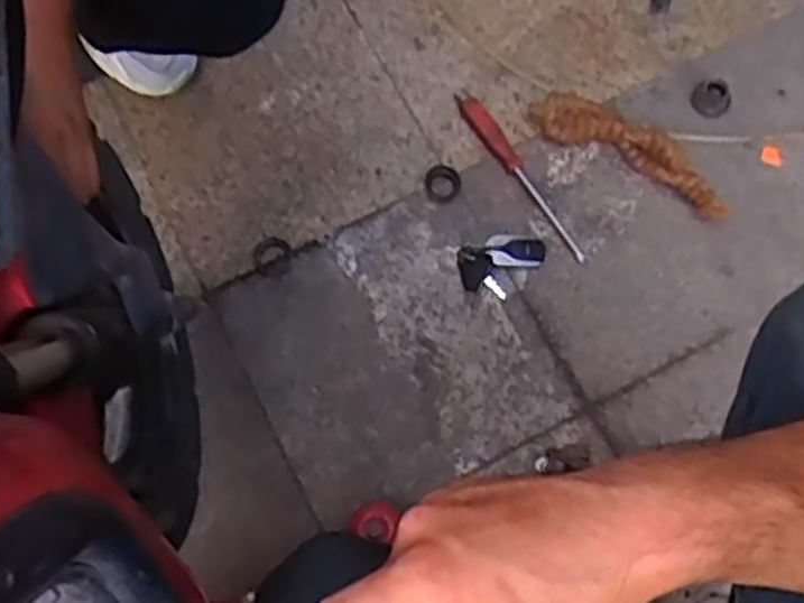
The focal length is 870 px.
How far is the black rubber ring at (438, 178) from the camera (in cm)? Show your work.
Edge pixels: (442, 164), (442, 203)
Actual span parallel to the image plane ≈ 4.3 cm
Apparent span = 203 - 164 = 39 px
Distance = focal length * actual span / apparent span = 870 * 4.3 / 39 = 95.9 cm
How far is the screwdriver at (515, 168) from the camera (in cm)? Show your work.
Edge pixels: (458, 94), (584, 260)
Actual span parallel to the image plane ≈ 23.2 cm
Apparent span = sqrt((584 - 458)^2 + (260 - 94)^2) = 208 px
Distance = focal length * actual span / apparent span = 870 * 23.2 / 208 = 97.0 cm
